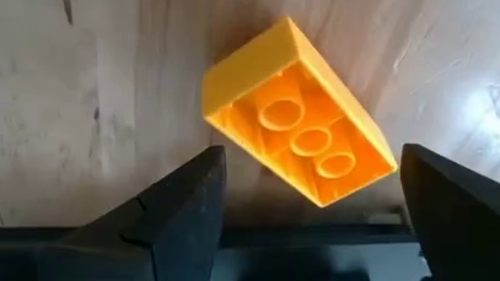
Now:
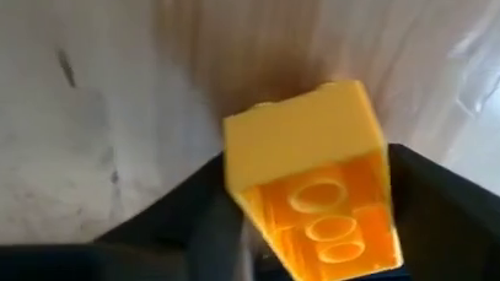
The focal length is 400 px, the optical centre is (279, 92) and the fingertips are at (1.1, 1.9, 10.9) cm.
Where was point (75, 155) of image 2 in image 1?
[65, 89]
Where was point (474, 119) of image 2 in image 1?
[394, 80]
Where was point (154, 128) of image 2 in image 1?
[133, 67]
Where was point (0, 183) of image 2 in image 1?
[0, 113]
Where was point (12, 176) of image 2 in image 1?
[11, 107]
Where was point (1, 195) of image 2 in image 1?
out of view
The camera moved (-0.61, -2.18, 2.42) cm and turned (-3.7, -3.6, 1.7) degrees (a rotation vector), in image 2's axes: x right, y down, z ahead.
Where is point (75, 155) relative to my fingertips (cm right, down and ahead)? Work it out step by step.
Same point in image 1: (65, 89)
Lens distortion: small
Without the rotation = (65, 89) rotated by (3.7, 3.6, -1.7) degrees = (96, 69)
Shift in y = 69 - 155 = -86 px
Pixels from centre = 69 - 92 = -23 px
Depth = (focal length * move down - pixels from centre * move ahead) / shift = (400 * (-2.18) - (-23) * 2.42) / (-86) = (-872 - (-55.66)) / (-86) = -816.34 / (-86) = 9.5 cm
Right of the camera = (x - centre x) * depth / focal length = (75 - 279) * 9.5 / 400 = -4.8 cm
Down from the camera = (y - centre y) * depth / focal length = (155 - 92) * 9.5 / 400 = 1.5 cm
From the fingertips = (right, down, depth) - fingertips = (-4.8, 1.5, 9.5) - (1.1, 1.9, 10.9) = (-5.9, -0.4, -1.4) cm
Is that point where the fingertips would close? no
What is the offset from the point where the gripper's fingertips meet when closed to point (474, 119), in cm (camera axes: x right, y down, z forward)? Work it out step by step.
Same point in image 1: (394, 80)
Lens distortion: small
Without the rotation = (394, 80) rotated by (3.7, 3.6, -1.7) degrees = (422, 50)
Shift in y = 50 - 119 = -69 px
Pixels from centre = 50 - 92 = -42 px
Depth = (focal length * move down - pixels from centre * move ahead) / shift = (400 * (-2.18) - (-42) * 2.42) / (-69) = (-872 - (-101.64)) / (-69) = -770.36 / (-69) = 11.2 cm
Right of the camera = (x - centre x) * depth / focal length = (474 - 279) * 11.2 / 400 = 5.5 cm
Down from the camera = (y - centre y) * depth / focal length = (119 - 92) * 11.2 / 400 = 0.8 cm
From the fingertips = (right, down, depth) - fingertips = (5.5, 0.8, 11.2) - (1.1, 1.9, 10.9) = (4.4, -1.1, 0.3) cm
Is that point where the fingertips would close? maybe
